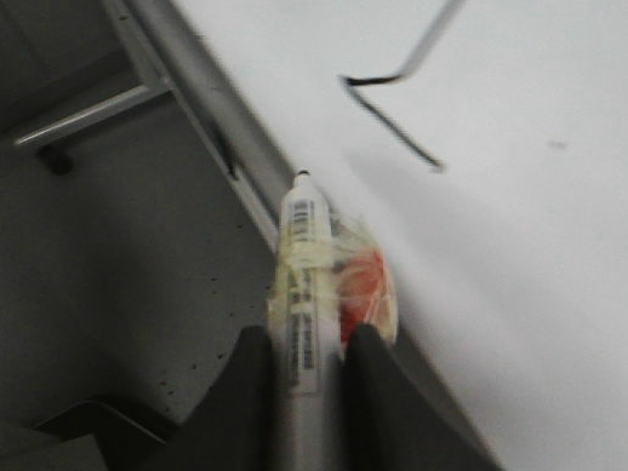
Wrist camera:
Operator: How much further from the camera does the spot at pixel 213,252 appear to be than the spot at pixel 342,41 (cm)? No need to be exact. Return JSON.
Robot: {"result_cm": 96}
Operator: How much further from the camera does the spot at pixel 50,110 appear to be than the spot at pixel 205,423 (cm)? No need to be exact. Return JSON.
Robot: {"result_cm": 119}
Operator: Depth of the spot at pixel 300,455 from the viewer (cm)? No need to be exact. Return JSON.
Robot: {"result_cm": 9}
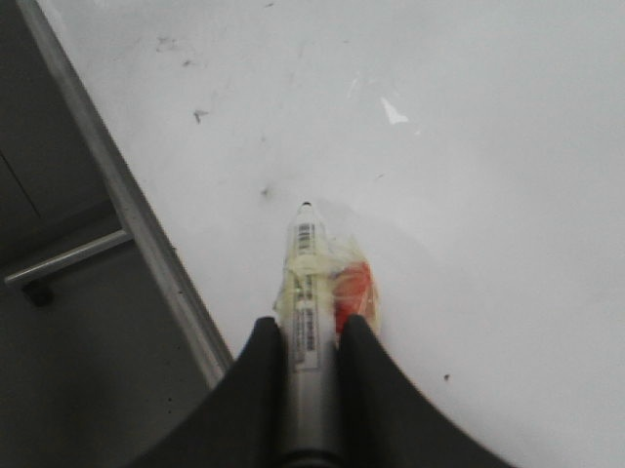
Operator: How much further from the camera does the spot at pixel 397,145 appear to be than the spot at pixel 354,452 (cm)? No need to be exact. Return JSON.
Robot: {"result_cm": 11}
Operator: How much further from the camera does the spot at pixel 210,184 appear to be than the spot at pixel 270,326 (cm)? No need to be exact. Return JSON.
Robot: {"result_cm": 15}
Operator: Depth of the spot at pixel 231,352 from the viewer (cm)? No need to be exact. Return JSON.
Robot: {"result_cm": 24}
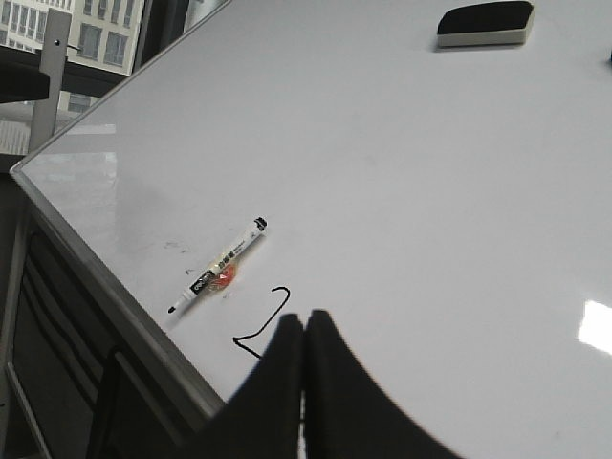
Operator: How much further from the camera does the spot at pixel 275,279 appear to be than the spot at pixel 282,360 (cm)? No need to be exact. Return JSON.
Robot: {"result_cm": 39}
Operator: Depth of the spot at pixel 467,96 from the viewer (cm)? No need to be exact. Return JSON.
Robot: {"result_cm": 55}
